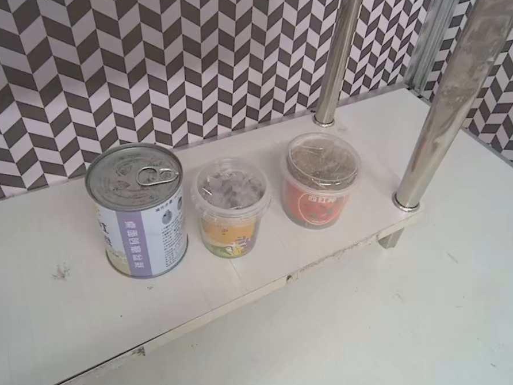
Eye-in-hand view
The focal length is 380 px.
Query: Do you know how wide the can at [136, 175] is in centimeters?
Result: About 6.4 centimeters
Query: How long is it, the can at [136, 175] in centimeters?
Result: About 10.7 centimeters
